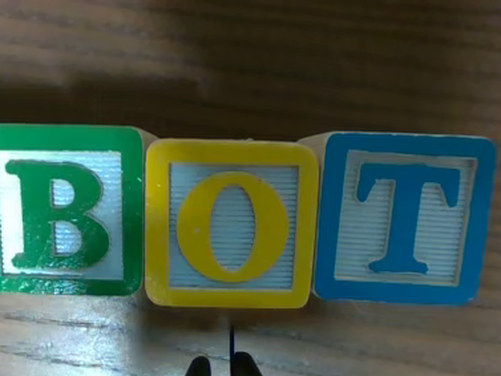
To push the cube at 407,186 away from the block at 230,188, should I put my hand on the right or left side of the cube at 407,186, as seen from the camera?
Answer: left
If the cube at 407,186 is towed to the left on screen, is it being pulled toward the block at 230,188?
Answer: yes
